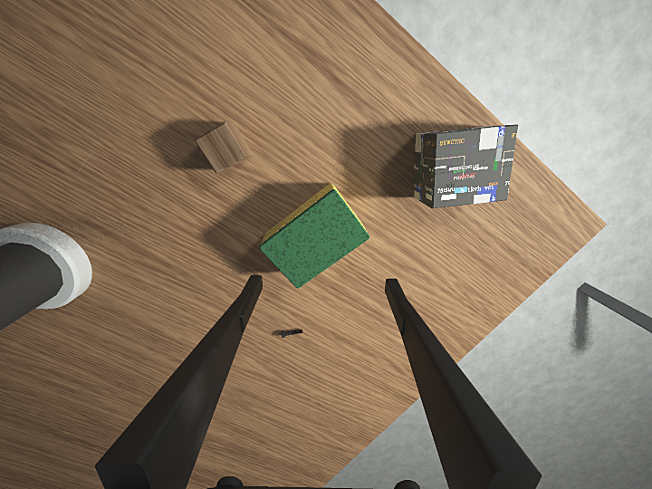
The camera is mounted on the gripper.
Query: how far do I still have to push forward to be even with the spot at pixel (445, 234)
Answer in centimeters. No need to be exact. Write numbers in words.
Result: Fourteen centimetres
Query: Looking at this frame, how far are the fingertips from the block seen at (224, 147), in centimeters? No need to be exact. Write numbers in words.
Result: Fifteen centimetres
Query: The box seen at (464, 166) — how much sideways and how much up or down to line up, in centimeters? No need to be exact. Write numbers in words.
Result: Right eleven centimetres and up six centimetres
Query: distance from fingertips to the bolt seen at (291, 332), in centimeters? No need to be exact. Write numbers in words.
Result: Nineteen centimetres
